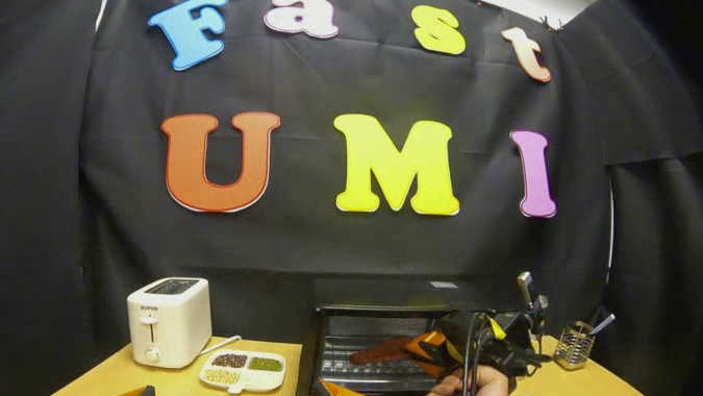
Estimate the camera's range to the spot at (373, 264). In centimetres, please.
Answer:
81.9 centimetres
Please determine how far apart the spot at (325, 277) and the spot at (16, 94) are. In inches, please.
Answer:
36.0 inches
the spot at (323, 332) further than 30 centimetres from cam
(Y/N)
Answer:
Y
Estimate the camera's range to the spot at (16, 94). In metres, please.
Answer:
0.430 metres
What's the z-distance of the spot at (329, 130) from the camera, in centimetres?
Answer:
85.8 centimetres
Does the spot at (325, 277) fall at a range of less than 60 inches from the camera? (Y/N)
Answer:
Y
